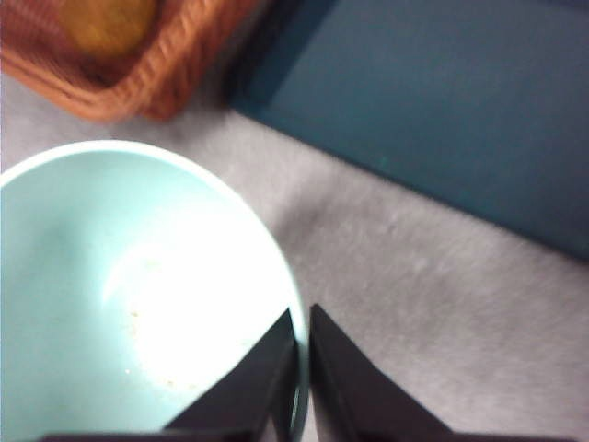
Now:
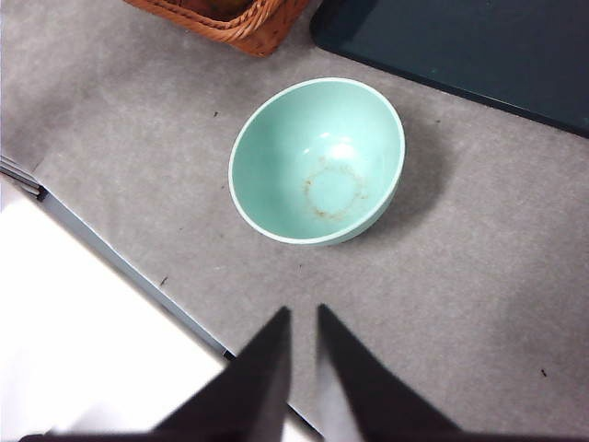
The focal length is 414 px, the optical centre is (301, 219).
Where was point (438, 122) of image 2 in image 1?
[392, 228]
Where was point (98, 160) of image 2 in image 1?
out of view
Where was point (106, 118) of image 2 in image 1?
out of view
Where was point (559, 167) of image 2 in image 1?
[549, 302]
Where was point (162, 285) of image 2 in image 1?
out of view
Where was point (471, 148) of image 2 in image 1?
[436, 269]
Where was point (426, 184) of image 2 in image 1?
[381, 319]
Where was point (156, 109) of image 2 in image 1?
hidden
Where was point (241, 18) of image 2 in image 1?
[116, 90]
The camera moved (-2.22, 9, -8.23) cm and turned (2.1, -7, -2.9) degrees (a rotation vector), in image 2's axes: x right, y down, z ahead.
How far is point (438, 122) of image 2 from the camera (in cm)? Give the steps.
In image 1: (392, 228)
Lens distortion: small
Corrected for the turn = (392, 228) rotated by (-2.1, 7, 2.9) degrees = (446, 250)
Shift in y = 250 - 122 = 128 px
Pixels from centre = 250 - 219 = 31 px
Depth = (focal length * move down - pixels from centre * move ahead) / shift = (414 * 9 - 31 * (-8.23)) / 128 = (3726 - (-255.13)) / 128 = 3981.13 / 128 = 31.1 cm
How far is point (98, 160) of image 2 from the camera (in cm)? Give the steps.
In image 1: out of view, so can't triangulate
Depth by eye ~ 41.4 cm
